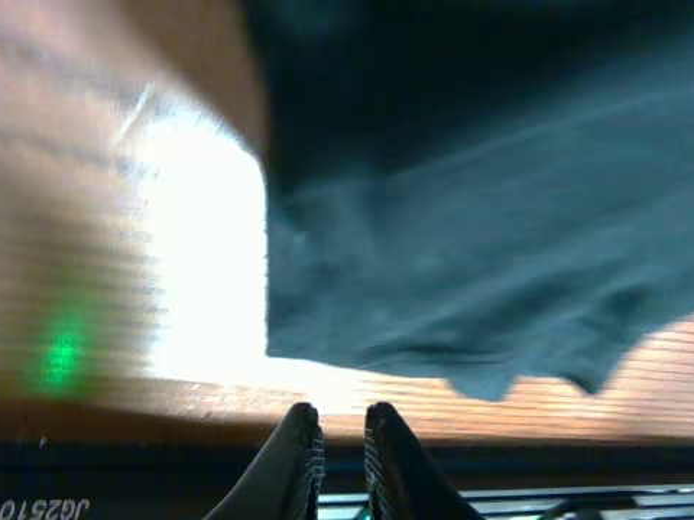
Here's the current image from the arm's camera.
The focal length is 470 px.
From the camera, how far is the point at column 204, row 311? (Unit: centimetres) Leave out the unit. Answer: 12.5
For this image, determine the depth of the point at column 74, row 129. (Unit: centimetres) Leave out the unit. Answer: 8.6
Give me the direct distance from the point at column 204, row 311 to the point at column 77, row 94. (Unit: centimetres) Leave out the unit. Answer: 6.1
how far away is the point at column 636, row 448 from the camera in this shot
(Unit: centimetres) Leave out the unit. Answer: 23.6
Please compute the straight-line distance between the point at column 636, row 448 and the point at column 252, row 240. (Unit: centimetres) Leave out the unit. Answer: 23.2
